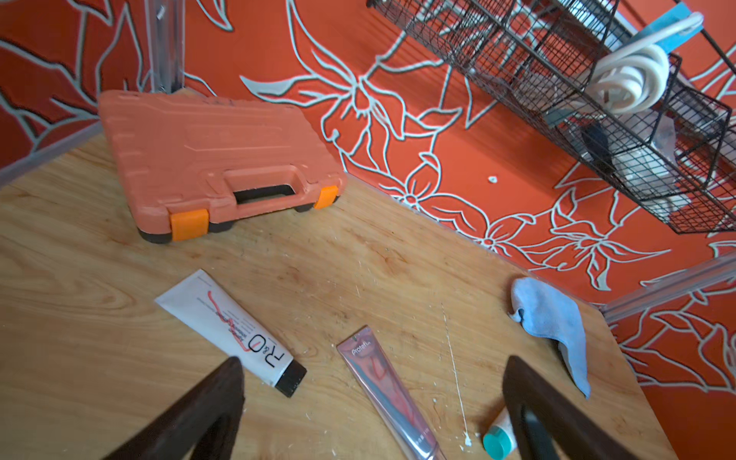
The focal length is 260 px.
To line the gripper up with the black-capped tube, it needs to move 13.5 cm left.
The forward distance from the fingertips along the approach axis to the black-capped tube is 12.2 cm.
